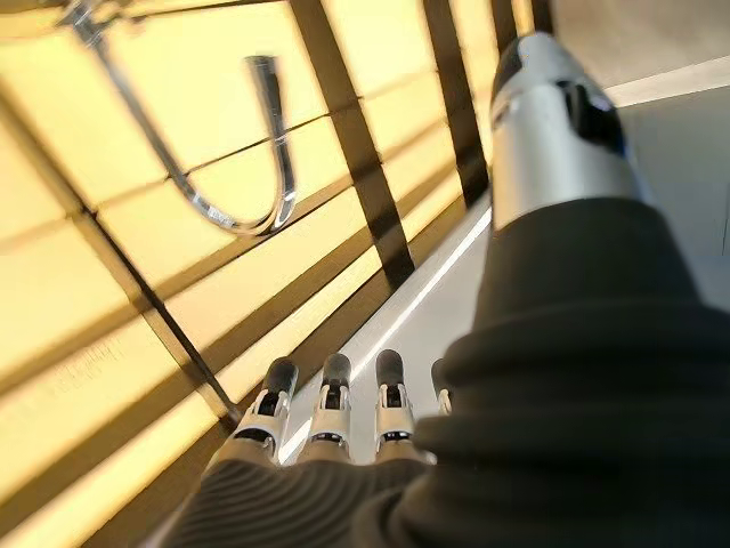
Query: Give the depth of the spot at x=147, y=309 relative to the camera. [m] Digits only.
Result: 0.520
